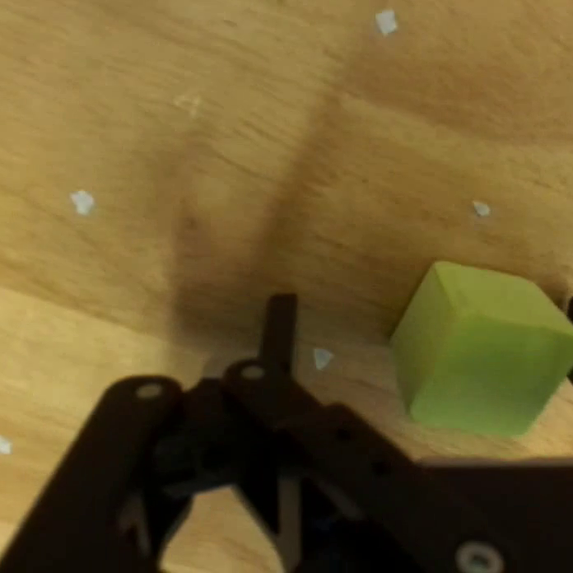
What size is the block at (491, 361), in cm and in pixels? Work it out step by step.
Physical size ≈ 4.0 cm
Edges: (403, 314), (552, 394)
Apparent size = sqrt((552 - 403)^2 + (394 - 314)^2) = 169 px
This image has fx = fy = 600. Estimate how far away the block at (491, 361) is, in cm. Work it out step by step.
Distance = focal length * physical size / apparent size = 600 * 4.0 / 169 = 14.2 cm
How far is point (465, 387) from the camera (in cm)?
13.8
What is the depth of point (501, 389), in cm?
13.9
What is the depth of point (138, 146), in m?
0.14
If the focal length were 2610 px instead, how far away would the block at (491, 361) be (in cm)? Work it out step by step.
Distance = focal length * physical size / apparent size = 2610 * 4.0 / 169 = 61.8 cm
